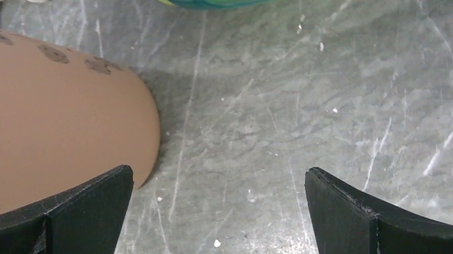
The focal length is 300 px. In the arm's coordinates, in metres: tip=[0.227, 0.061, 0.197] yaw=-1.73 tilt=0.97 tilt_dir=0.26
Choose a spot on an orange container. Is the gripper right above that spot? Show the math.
Orange container: at (44, 112)
Spot straight below the gripper: (321, 148)
Error right in the image ≈ -0.202 m
Error up in the image ≈ 0.036 m
Image right, in the arm's axes = (cos(yaw), sin(yaw)) = (cos(-1.73), sin(-1.73)) = (-0.159, -0.987)
Image up, in the arm's axes = (-sin(yaw), cos(yaw)) = (0.987, -0.159)
Move = error right * image right + error up * image up = -0.202 * (-0.159, -0.987) + 0.036 * (0.987, -0.159) = (0.068, 0.194) m
Goal = tip + move = (0.227, 0.061) + (0.068, 0.194) = (0.295, 0.255) m
Distance to move = sqrt(0.068^2 + 0.194^2) = 0.206 m
Lined up (within 0.02 m)? 0.206 >= 0.02, so no
